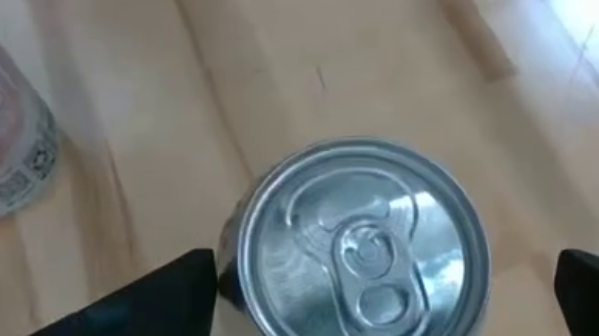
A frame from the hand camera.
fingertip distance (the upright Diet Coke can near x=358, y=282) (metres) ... 0.01
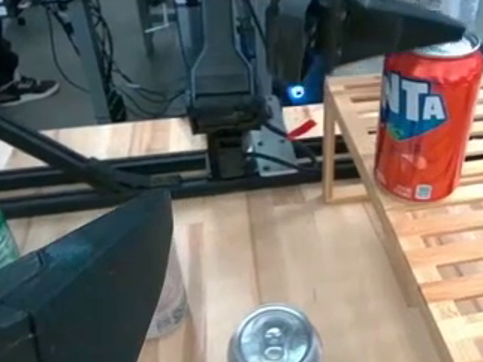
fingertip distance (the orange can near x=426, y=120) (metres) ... 0.23
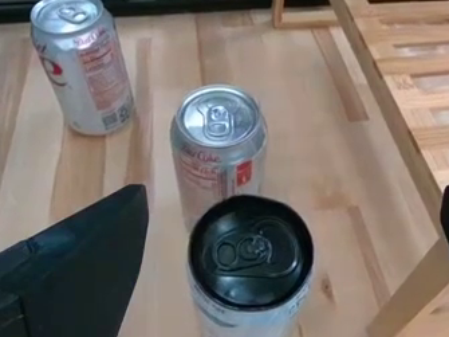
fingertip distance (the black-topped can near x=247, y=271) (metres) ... 0.09
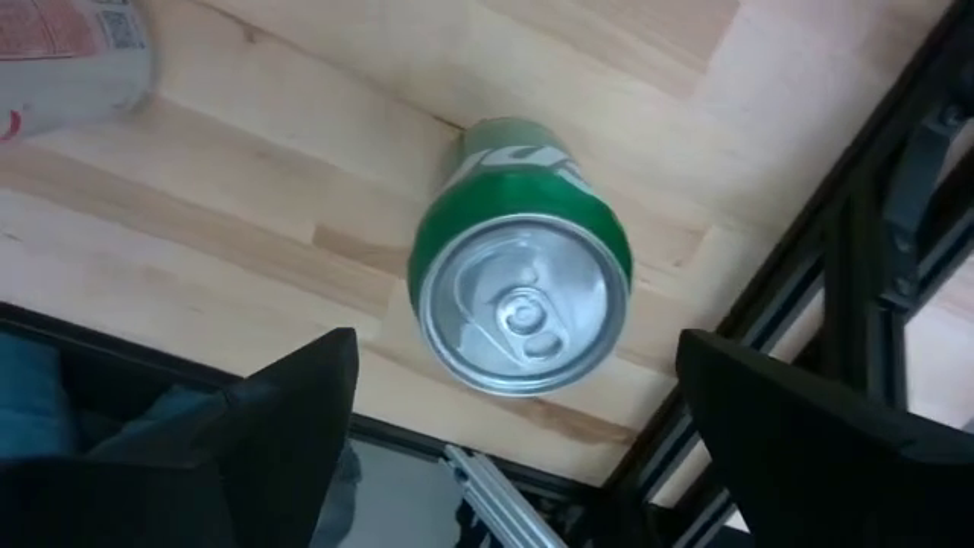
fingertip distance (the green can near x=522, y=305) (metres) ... 0.02
